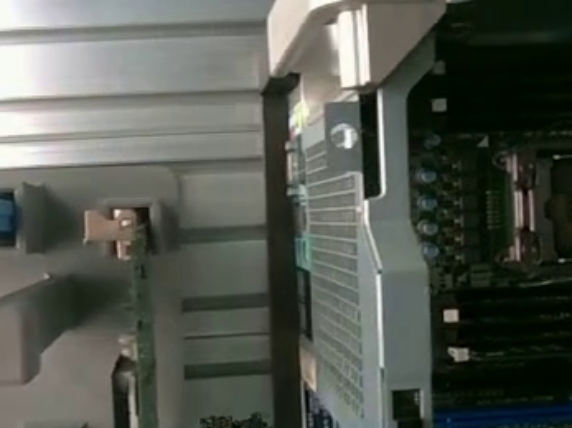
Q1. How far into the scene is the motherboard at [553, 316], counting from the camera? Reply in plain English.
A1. Estimated at 0.385 m.

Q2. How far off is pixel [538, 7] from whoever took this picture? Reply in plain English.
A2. 0.312 m from the camera.

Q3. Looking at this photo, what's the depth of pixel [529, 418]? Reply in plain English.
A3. Maybe 0.380 m.

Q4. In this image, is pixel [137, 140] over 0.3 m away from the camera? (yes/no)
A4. Yes.

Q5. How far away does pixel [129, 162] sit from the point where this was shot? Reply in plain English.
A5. The depth is 0.371 m.

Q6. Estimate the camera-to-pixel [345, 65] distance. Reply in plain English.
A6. 0.229 m, roughly.

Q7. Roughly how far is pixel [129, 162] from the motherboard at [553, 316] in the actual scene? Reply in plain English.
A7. Best guess: 0.257 m.

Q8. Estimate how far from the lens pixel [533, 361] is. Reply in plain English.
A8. Depth: 0.383 m.

